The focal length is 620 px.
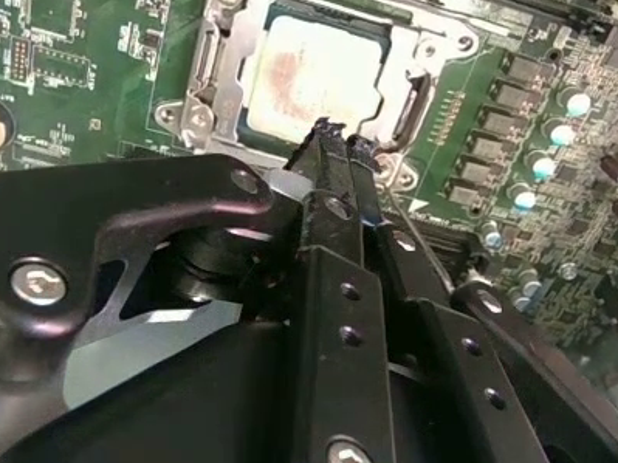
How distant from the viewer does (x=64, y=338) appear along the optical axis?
6.8 cm

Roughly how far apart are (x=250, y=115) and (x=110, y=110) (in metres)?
0.053

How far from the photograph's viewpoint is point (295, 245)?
0.114m

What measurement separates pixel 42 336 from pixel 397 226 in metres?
0.082

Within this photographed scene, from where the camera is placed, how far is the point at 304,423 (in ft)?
0.216

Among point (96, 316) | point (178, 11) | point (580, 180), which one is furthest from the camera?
point (580, 180)

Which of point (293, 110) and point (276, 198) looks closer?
point (276, 198)

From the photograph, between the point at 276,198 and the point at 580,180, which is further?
the point at 580,180

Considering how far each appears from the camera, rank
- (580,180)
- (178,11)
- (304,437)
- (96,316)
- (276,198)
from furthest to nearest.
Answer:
(580,180)
(178,11)
(276,198)
(96,316)
(304,437)

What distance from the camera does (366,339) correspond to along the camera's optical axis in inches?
3.29

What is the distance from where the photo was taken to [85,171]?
0.089m

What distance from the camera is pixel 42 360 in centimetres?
6.8

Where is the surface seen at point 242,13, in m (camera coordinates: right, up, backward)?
(-0.022, 0.071, -0.197)

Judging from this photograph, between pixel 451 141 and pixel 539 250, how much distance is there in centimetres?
6.5

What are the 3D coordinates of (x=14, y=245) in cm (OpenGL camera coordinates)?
(-3.5, -0.2, -7.1)

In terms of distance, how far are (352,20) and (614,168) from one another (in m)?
0.112

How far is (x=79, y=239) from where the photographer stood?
78 mm

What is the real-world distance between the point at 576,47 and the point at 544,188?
0.056 metres

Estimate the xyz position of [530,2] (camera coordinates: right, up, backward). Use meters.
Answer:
(0.073, 0.076, -0.201)

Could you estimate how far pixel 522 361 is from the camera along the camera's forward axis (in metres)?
0.106

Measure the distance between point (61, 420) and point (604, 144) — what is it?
0.223 meters

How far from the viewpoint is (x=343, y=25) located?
203mm

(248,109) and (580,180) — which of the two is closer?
(248,109)
